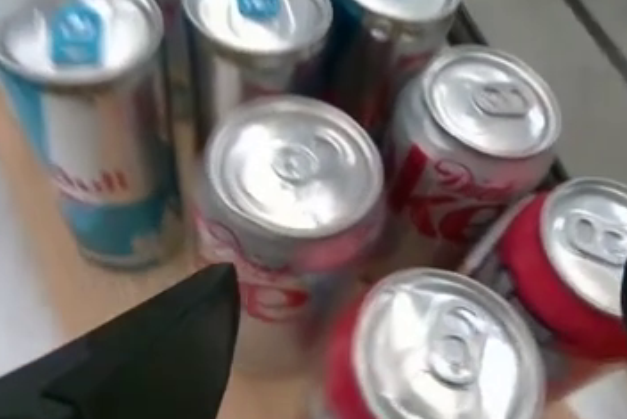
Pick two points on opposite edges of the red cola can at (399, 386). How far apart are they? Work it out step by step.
Physical size ≈ 6.3 cm
Opposite edges: (321, 386), (542, 386)
Size in the image = 542 - 321 = 221 px
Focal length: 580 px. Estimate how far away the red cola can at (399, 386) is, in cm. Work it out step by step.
Distance from the camera = focal length * physical size / size in the image = 580 * 6.3 / 221 = 16.5 cm
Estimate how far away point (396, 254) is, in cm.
26.7
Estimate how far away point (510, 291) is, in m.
0.200
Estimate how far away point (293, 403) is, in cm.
26.6
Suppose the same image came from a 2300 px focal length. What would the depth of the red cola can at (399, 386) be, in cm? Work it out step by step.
Distance from the camera = focal length * physical size / size in the image = 2300 * 6.3 / 221 = 65.6 cm
